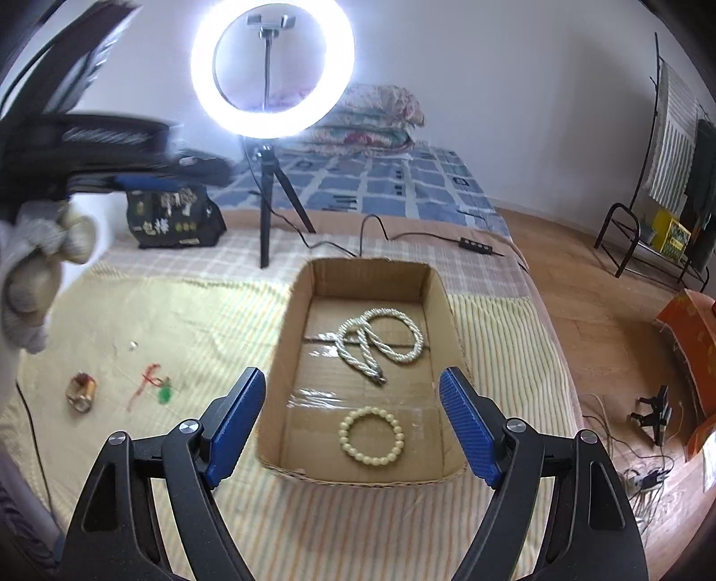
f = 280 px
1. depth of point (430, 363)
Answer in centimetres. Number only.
30.7
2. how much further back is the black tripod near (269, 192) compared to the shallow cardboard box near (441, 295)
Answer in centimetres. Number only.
10.4
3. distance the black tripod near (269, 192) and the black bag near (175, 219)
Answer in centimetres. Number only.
22.7
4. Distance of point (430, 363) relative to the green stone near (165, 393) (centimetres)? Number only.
32.3
